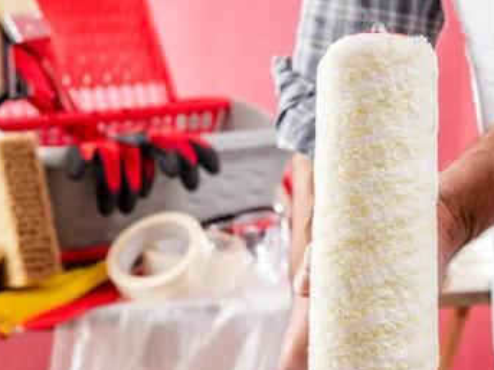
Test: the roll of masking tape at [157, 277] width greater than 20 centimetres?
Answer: Nope.
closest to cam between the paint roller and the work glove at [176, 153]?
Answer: The paint roller.
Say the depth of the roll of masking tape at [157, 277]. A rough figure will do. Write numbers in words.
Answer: One hundred seventy-nine centimetres.
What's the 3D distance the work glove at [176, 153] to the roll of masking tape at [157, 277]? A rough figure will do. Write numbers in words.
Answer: Eighteen centimetres.
